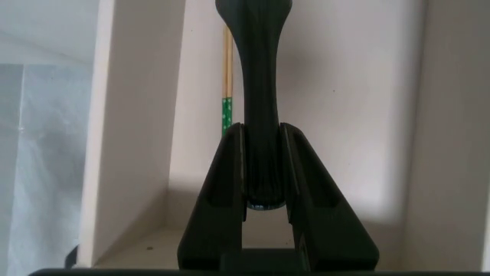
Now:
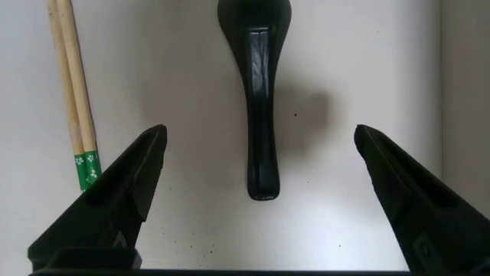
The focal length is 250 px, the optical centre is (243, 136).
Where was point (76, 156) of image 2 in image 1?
[223, 99]
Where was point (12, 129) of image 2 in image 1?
[198, 83]
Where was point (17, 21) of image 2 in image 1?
[210, 35]
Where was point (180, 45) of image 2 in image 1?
[281, 52]
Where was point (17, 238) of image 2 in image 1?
[189, 134]
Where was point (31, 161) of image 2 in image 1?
[202, 99]
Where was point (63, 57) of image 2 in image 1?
[226, 53]
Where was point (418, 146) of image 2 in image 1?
[401, 117]
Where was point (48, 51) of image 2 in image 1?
[220, 50]
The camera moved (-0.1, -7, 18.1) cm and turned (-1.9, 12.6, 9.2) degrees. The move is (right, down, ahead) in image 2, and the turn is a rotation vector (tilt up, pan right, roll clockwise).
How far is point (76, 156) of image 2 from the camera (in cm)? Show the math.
In image 1: (223, 99)
Lens distortion: small
Without the rotation = (223, 99) rotated by (1.9, -12.6, -9.2) degrees = (159, 97)
Parallax in x = 159 - 76 = 83 px
Pixels from centre = 159 - 243 = -84 px
Depth = (focal length * move right - pixels from centre * move ahead) / parallax = (250 * (-0.1) - (-84) * 18.1) / 83 = (-25 - (-1520.4)) / 83 = 1495.4 / 83 = 18.0 cm
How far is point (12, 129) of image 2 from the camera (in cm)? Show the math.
In image 1: (198, 83)
Lens distortion: small
Without the rotation = (198, 83) rotated by (1.9, -12.6, -9.2) degrees = (128, 83)
Parallax in x = 128 - 12 = 116 px
Pixels from centre = 128 - 243 = -115 px
Depth = (focal length * move right - pixels from centre * move ahead) / parallax = (250 * (-0.1) - (-115) * 18.1) / 116 = (-25 - (-2081.5)) / 116 = 2056.5 / 116 = 17.7 cm
